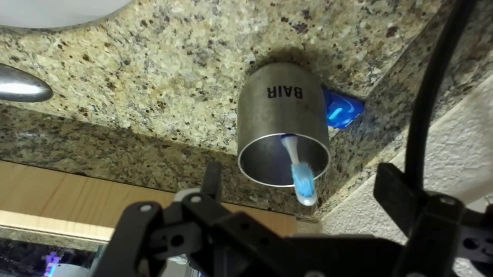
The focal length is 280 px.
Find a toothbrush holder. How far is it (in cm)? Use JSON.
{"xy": [283, 104], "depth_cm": 23.1}
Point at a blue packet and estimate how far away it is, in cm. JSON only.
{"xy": [344, 110], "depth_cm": 30.8}
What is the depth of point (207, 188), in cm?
12.7
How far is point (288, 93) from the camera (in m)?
0.237
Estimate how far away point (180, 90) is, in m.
0.330
